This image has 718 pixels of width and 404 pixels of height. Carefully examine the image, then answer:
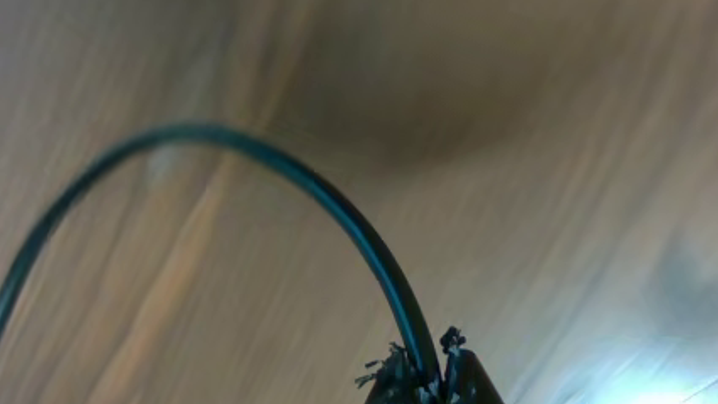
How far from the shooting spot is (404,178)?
24.5 centimetres

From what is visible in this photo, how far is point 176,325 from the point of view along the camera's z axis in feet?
0.93

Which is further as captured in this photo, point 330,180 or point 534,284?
point 330,180

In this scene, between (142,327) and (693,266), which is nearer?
(693,266)

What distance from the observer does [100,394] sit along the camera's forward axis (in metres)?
0.30

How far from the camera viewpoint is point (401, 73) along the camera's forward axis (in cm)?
24.6

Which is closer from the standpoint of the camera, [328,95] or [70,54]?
[328,95]

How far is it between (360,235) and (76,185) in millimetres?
157

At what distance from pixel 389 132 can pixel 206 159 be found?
9.3cm

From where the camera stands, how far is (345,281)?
0.25m

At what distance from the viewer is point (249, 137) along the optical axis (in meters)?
0.27

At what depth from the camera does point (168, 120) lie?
0.28 metres

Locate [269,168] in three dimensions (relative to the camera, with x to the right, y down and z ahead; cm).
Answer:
(-4.1, -1.6, 26.6)

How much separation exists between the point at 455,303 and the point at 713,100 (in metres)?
0.14

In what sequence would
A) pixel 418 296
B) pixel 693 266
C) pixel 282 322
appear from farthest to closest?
pixel 282 322
pixel 418 296
pixel 693 266

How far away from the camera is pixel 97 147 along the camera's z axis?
29.8 cm

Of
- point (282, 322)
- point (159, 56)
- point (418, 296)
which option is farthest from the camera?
point (159, 56)

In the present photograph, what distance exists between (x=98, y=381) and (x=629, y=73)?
0.30m

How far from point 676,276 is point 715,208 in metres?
0.03

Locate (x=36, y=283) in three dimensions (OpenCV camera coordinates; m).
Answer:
(-0.170, 0.043, 0.310)

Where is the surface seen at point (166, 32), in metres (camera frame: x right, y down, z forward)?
(-0.095, -0.084, 0.285)

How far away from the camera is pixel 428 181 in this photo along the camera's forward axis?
242 mm

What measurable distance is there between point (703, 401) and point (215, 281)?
0.22 metres
